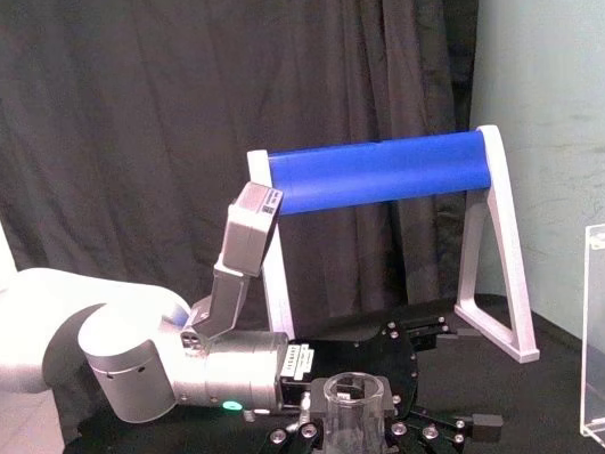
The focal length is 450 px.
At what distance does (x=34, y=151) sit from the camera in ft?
3.930

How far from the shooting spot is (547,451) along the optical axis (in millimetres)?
373

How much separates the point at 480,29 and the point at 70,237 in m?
1.224

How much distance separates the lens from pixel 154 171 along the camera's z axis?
118.4 centimetres

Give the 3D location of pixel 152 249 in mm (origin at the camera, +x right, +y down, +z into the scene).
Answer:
(-401, 60, 1219)

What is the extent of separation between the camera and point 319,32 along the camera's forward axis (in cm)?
107.2

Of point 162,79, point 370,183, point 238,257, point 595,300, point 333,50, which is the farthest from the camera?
point 162,79

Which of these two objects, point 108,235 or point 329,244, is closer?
point 329,244

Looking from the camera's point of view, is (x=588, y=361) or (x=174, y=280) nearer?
(x=588, y=361)

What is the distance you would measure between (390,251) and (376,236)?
47 mm

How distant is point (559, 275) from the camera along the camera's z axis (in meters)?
0.995

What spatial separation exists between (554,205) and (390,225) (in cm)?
37.4

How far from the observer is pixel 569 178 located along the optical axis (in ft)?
3.015

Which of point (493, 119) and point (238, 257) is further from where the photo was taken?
point (493, 119)

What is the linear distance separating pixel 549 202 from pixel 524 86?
10.90 inches

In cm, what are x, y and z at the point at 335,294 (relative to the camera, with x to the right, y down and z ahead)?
(8.1, 16.6, 109.3)

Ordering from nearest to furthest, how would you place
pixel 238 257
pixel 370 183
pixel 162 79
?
pixel 238 257
pixel 370 183
pixel 162 79

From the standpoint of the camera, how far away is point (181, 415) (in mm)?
505

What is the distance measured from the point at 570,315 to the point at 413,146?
2.404ft

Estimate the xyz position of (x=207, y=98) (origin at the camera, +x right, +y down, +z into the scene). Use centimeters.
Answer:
(-23.7, -32.3, 114.4)

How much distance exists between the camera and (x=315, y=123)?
1.109 m

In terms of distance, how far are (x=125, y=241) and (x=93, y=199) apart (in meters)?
0.138

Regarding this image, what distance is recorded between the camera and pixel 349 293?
1071 millimetres
